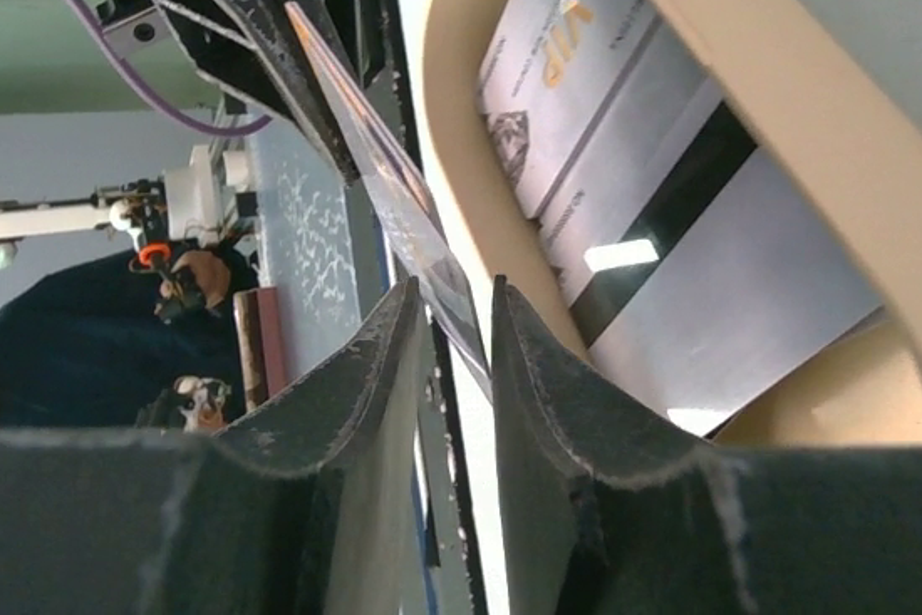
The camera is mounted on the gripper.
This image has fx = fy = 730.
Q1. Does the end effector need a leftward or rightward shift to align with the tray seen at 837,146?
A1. right

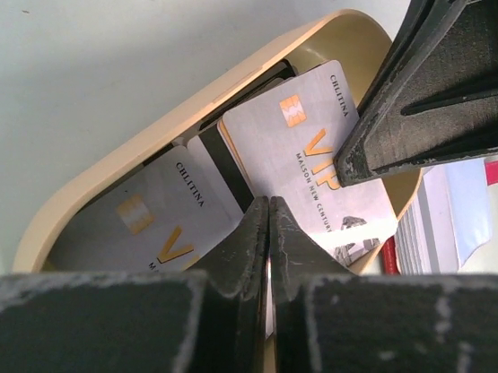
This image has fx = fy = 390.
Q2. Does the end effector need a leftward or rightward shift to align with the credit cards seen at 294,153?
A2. right

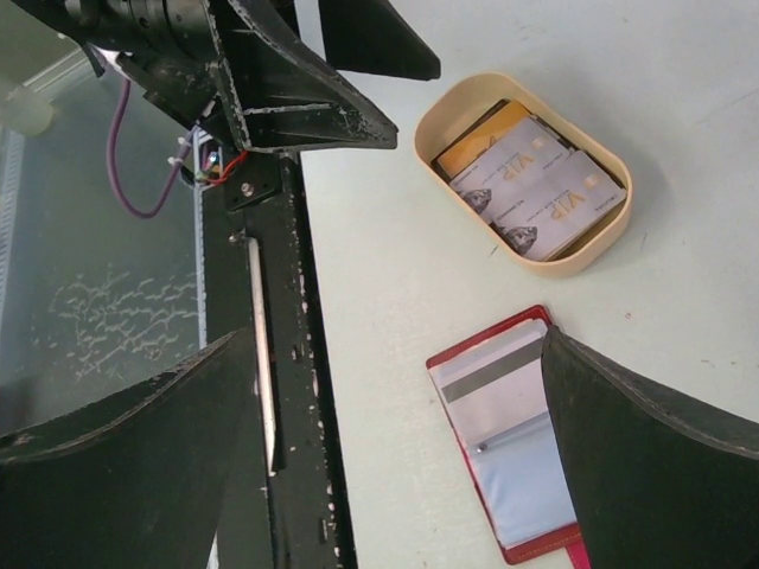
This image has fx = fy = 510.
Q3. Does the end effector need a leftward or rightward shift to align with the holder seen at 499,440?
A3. right

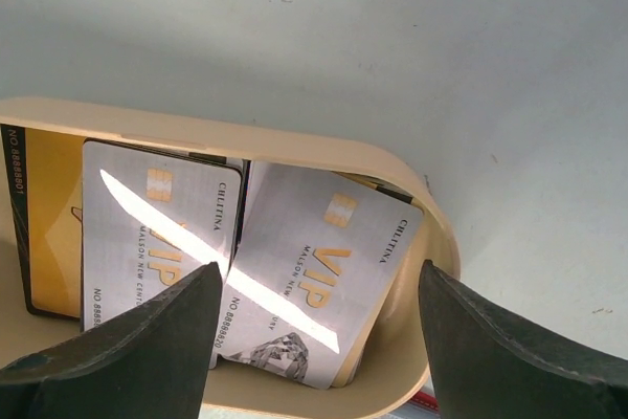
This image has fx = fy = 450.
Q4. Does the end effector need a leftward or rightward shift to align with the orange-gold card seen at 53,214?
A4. left

